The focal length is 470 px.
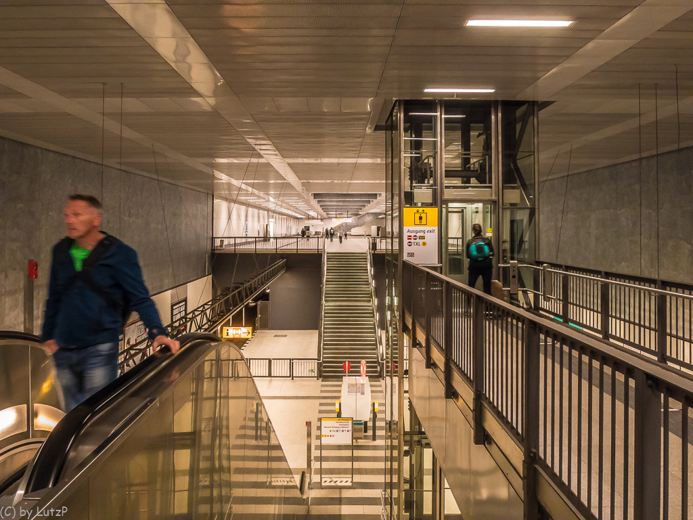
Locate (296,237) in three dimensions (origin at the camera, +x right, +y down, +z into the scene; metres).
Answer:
(-3.06, -1.37, 28.50)

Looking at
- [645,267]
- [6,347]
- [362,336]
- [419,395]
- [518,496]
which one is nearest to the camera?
[518,496]

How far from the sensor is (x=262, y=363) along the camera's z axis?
800 inches

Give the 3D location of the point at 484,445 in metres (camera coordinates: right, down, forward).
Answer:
(1.04, 1.40, 3.55)

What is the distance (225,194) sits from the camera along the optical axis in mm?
23875

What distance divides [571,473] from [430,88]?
573 cm

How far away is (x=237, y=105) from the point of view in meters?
7.71

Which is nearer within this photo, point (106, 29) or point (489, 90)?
point (106, 29)

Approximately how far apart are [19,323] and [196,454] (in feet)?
30.9

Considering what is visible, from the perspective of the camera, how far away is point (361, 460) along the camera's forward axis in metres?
14.1

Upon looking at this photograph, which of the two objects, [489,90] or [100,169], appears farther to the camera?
[100,169]

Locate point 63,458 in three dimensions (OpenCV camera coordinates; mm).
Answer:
(-812, 569, 1351)

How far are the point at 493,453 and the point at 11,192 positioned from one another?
398 inches

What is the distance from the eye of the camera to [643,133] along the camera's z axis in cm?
925

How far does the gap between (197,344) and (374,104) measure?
227 inches

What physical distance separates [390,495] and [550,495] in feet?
27.9

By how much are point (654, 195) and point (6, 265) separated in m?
13.6

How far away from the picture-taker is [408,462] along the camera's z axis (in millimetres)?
8797

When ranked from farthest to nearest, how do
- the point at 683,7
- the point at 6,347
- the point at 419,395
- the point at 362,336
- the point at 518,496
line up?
the point at 362,336, the point at 419,395, the point at 683,7, the point at 6,347, the point at 518,496

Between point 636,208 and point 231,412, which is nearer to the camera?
point 231,412

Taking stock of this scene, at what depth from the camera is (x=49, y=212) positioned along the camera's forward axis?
10.4 m

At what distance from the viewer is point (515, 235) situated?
7.93 metres

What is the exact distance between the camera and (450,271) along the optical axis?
330 inches
